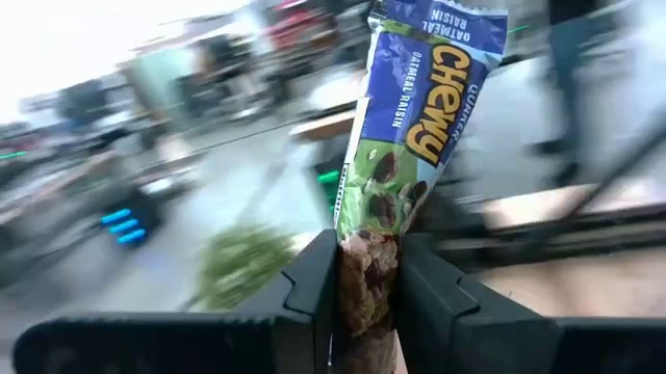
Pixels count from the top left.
**Question:** Distance of the blue-wrapped granola bar located at (417, 124) from the lens (m)? No need to be exact.
**Answer:** 0.1 metres, roughly.

**Question:** What is the depth value of the spot at pixel (394, 128) (m)? No need to be exact.
**Answer:** I'd say 0.1 metres.

**Question:** With the spot at pixel (35, 284) as zero, what's the depth of the spot at pixel (349, 41) (m)? No need to be exact.
**Answer:** It's 1.1 metres farther away.

**Question:** what depth is the spot at pixel (193, 113) at
In m, please. No need to be exact.
**Answer:** 4.7 metres from the camera.

